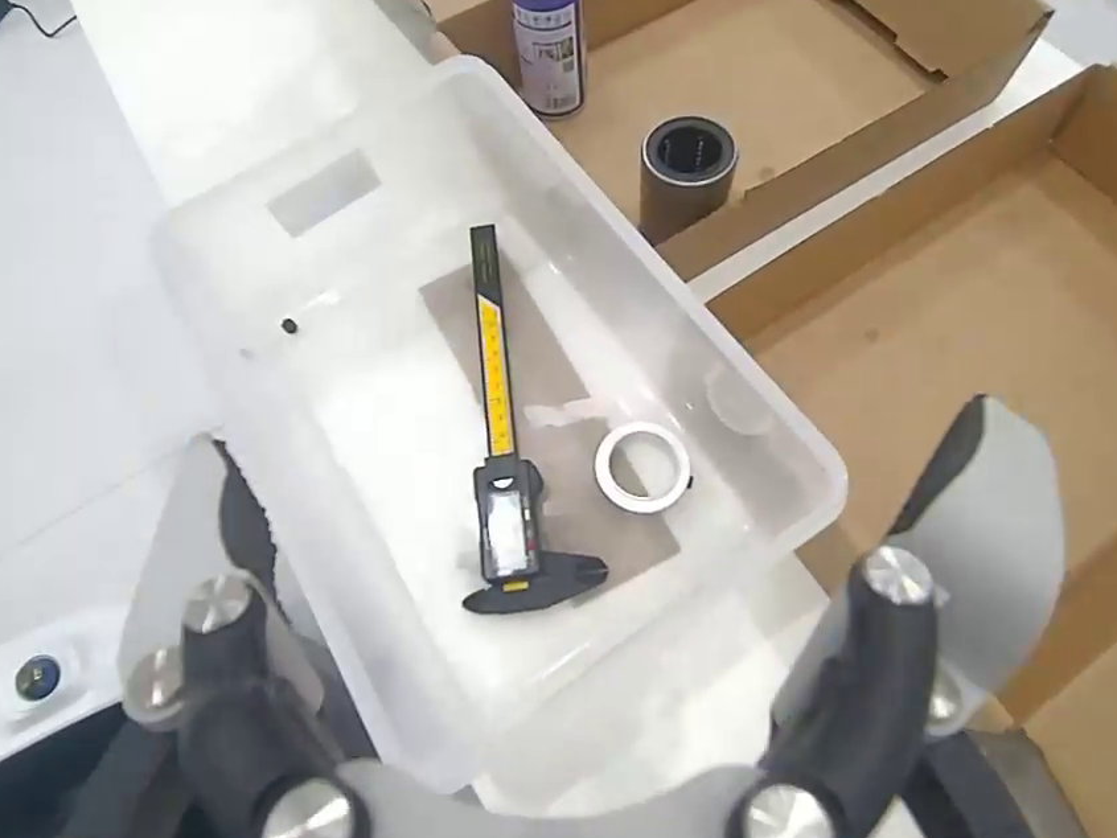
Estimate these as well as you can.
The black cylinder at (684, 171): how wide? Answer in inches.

1.9 inches

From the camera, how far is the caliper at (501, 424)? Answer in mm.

348 millimetres

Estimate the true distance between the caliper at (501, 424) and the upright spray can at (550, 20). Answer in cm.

24.2 centimetres

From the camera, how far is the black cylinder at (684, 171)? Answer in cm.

36.0 centimetres

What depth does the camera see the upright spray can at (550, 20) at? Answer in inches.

14.6 inches

